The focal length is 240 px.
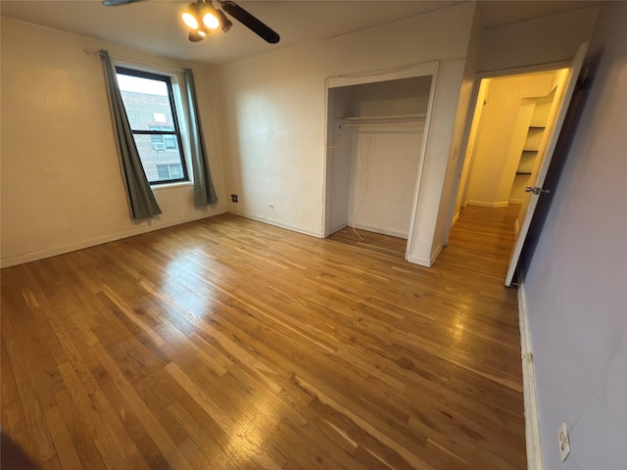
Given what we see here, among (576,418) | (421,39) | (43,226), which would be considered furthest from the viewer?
(43,226)

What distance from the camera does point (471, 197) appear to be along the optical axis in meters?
5.66

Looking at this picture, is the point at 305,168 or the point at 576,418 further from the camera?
the point at 305,168

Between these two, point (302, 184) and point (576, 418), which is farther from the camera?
point (302, 184)

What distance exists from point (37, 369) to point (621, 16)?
14.1 feet

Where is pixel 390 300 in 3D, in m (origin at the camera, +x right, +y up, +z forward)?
(0.70, -0.60, 2.23)

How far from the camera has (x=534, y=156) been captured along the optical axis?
5.65 m

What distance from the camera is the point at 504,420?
1.28 meters

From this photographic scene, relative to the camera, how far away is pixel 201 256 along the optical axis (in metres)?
3.09

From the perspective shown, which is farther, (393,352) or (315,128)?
(315,128)

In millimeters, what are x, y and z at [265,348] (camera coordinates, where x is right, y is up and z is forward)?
(-342, -797, 1721)

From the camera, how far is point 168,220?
4.08 meters

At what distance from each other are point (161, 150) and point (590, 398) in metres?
4.97

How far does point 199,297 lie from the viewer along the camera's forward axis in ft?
7.48

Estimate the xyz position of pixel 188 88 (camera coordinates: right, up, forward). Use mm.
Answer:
(-1942, 2277, 3797)

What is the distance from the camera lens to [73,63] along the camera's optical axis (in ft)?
9.29

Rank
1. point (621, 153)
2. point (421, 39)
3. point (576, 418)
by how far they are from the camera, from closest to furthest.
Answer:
point (576, 418) → point (621, 153) → point (421, 39)

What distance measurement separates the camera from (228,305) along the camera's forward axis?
2.16m

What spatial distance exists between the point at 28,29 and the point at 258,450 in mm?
4329

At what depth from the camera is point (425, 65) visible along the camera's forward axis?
2.30 metres

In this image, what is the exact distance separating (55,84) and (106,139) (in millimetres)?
659

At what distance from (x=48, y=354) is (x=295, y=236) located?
8.87 feet

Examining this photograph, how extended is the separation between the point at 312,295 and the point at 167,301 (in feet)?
4.32
